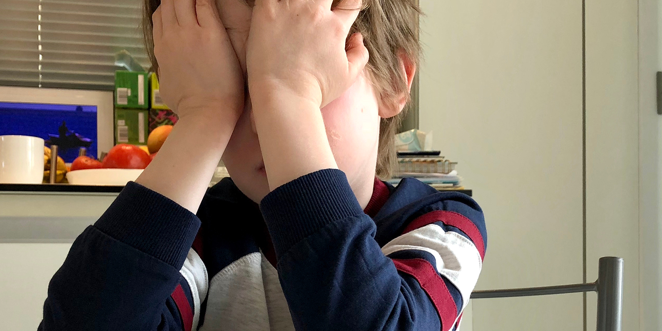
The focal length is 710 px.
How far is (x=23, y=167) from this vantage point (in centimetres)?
161

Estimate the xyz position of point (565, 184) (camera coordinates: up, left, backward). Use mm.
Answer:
(-55, -685, -2150)

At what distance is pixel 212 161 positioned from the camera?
0.54 m

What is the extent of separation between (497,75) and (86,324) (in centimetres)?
180

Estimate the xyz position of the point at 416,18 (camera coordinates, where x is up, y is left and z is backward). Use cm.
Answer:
(18, -10, -86)

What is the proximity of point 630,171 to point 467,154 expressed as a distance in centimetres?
51

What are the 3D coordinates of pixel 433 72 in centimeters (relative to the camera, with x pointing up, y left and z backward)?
(27, -29, -207)

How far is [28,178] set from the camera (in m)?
1.63

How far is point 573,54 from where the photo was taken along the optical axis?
2173 mm

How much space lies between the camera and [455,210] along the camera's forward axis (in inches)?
26.3

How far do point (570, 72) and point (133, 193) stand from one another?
1888mm

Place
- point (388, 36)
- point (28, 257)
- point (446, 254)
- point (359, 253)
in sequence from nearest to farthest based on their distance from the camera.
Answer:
point (359, 253)
point (446, 254)
point (388, 36)
point (28, 257)

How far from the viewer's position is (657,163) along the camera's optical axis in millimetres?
2216

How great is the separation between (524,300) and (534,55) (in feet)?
2.36

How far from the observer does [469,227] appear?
2.12 feet

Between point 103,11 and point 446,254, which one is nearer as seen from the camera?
point 446,254

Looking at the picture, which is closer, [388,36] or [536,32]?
[388,36]

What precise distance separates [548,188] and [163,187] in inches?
70.3

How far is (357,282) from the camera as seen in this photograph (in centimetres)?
45

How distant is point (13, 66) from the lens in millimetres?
2260

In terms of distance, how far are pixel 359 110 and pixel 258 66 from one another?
0.13 m

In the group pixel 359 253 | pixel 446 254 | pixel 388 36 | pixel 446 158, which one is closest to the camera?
pixel 359 253

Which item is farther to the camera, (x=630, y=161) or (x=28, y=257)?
(x=630, y=161)
